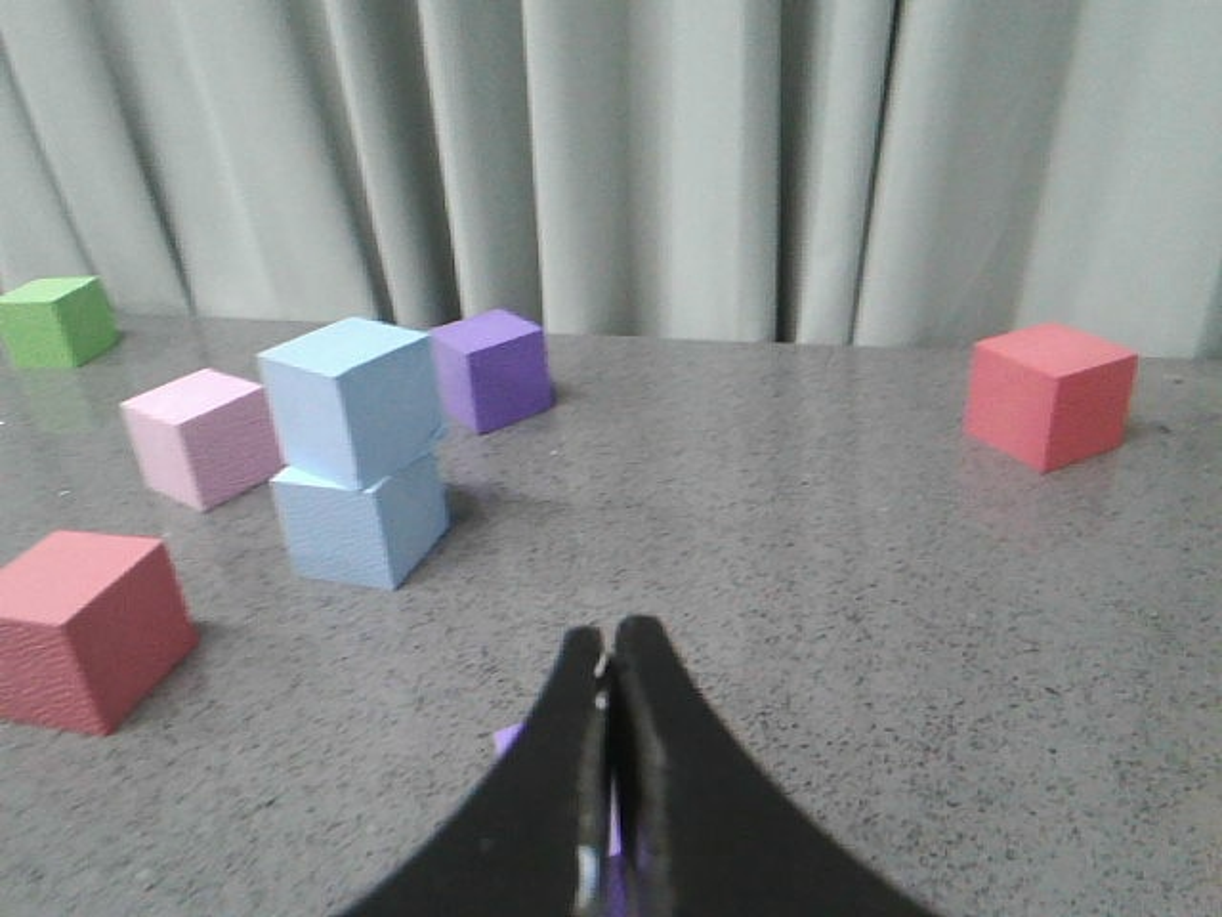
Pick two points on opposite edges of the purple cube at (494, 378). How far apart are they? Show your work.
True size ≈ 8.0 cm
Endpoints: (482, 314), (503, 427)
Size in the image = √((503 - 482)² + (427 - 314)²) = 115 px
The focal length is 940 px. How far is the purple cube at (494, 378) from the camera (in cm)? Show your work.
Depth = focal length · true size / size in the image = 940 · 8.0 / 115 = 65.4 cm
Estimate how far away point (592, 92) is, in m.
0.71
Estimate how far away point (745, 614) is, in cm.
44.6
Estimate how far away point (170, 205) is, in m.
0.88
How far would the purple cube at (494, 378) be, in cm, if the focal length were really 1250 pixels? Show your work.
Depth = focal length · true size / size in the image = 1250 · 8.0 / 115 = 87.0 cm
